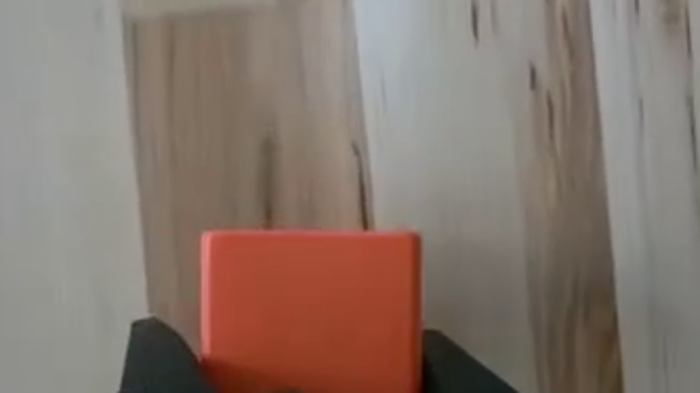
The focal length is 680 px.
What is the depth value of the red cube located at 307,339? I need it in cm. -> Estimated at 9.0 cm.
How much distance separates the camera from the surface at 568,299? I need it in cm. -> About 12.5 cm.
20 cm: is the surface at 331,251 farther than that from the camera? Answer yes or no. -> No.
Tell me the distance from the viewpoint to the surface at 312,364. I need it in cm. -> 9.0 cm.
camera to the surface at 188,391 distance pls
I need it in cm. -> I'd say 7.5 cm.
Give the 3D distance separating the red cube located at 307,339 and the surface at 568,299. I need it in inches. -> I'd say 2.2 in.
